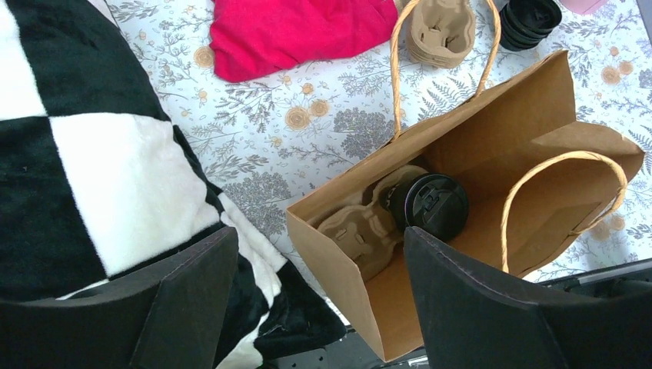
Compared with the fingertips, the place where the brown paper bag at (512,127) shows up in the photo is higher.
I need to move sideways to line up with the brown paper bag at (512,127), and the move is 18.3 cm to the right.
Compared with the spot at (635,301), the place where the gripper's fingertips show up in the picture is higher.
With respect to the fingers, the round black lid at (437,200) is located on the right.
